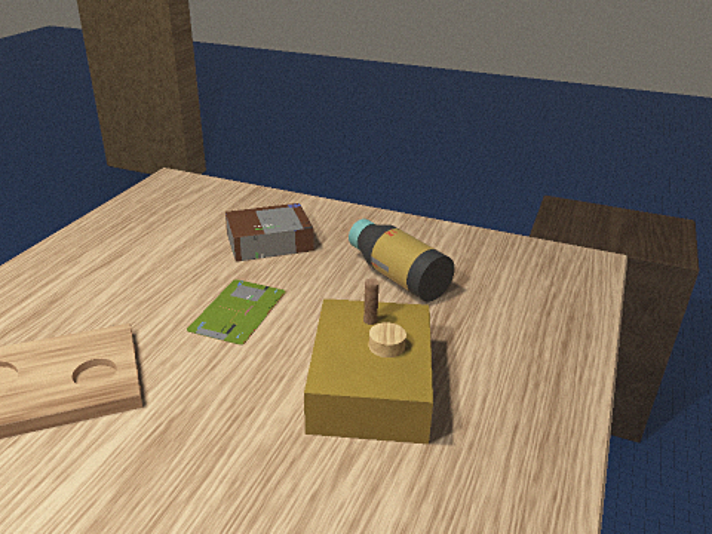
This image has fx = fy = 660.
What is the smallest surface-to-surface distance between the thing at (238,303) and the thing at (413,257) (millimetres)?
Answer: 81
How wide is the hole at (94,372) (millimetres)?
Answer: 32
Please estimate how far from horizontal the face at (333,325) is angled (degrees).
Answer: 0
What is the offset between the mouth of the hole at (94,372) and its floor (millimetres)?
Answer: 7
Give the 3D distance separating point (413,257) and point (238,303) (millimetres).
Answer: 159
